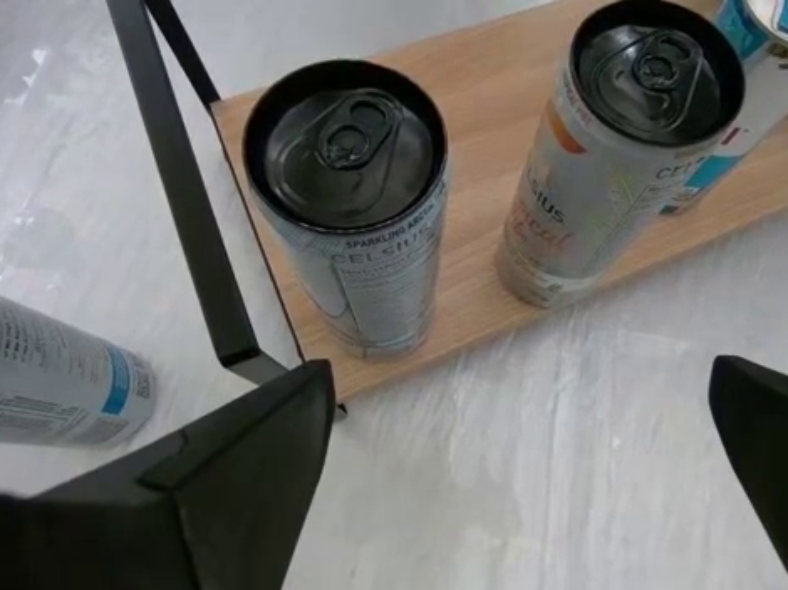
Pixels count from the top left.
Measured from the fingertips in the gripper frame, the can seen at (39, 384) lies 183 mm to the left, 50 mm down and 93 mm forward.
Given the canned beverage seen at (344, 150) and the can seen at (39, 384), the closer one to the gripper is the canned beverage.
